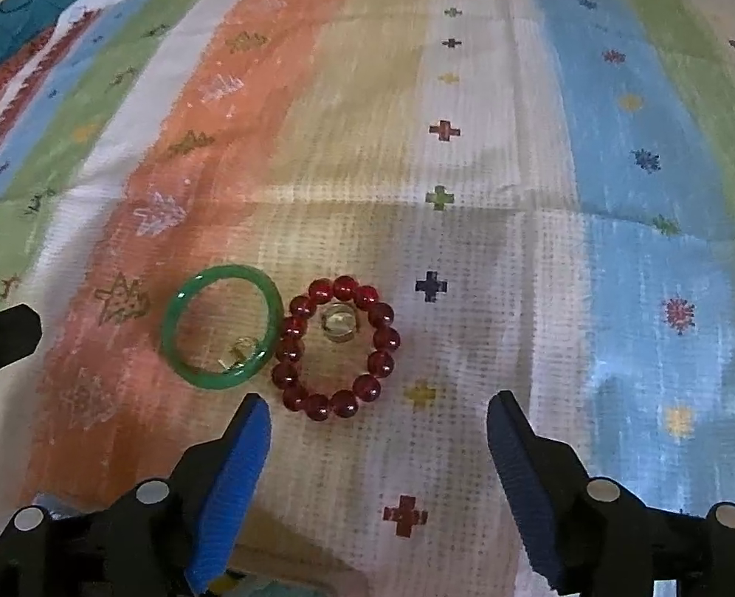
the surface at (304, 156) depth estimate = 0.290 m
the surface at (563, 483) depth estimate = 0.078 m
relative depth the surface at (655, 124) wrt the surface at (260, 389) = 0.043 m
